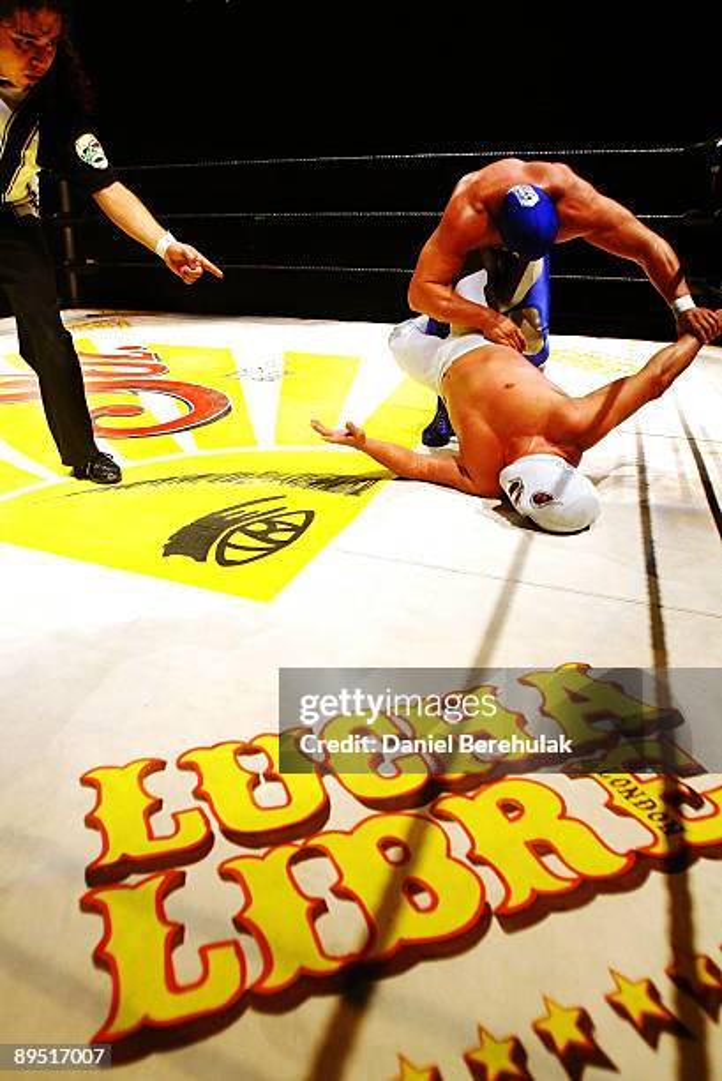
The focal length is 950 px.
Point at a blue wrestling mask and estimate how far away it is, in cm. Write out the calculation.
Position in the image: (528, 221)
Edges: (521, 184), (535, 258)
Size in pixels = sqrt((535 - 521)^2 + (258 - 184)^2) = 75 px
Physical size: about 25.0 cm
Depth = focal length * physical size / size in pixels = 950 * 25.0 / 75 = 316.7 cm
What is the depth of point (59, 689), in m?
2.187
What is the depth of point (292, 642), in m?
2.353
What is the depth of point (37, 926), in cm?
171.8
